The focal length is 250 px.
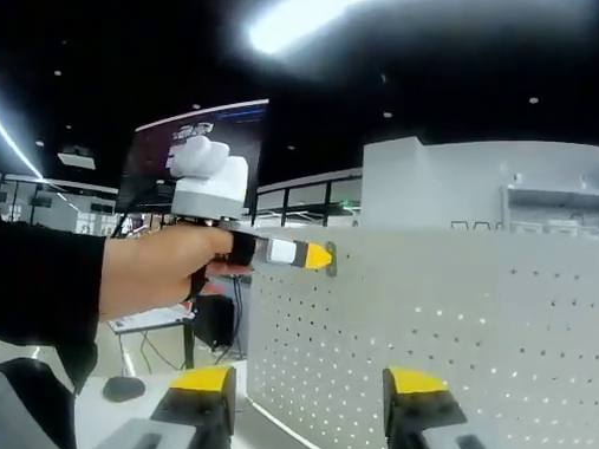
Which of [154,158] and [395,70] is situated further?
[395,70]

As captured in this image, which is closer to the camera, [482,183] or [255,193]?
[255,193]

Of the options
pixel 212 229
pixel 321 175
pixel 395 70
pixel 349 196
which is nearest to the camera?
pixel 212 229

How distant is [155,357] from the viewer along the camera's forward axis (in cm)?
187.2

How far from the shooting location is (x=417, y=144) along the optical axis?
8.778 ft

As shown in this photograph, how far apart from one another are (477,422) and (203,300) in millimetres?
2736

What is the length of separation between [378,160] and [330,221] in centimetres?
160.7

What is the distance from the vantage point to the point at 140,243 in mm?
167

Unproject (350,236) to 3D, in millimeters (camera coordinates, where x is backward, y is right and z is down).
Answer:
(-324, 67, 16)

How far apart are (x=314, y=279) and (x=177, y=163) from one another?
245 millimetres

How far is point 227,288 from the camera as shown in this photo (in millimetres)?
2715

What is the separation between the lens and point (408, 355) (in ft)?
0.774

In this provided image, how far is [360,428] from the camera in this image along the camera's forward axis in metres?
0.249

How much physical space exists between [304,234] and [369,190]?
281.1 cm

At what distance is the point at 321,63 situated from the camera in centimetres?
203.0

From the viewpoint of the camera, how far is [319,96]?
2.494 m

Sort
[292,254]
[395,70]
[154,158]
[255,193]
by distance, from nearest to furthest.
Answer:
[292,254]
[255,193]
[154,158]
[395,70]

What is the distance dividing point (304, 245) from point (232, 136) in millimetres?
550

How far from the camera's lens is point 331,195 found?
4.364 meters

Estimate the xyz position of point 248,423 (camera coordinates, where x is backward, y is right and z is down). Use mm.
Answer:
(-349, -99, 366)

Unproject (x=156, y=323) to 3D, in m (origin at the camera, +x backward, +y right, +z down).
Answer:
(-0.564, -0.396, 0.258)

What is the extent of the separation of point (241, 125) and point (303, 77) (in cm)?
201.4

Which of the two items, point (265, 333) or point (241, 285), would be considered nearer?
point (265, 333)
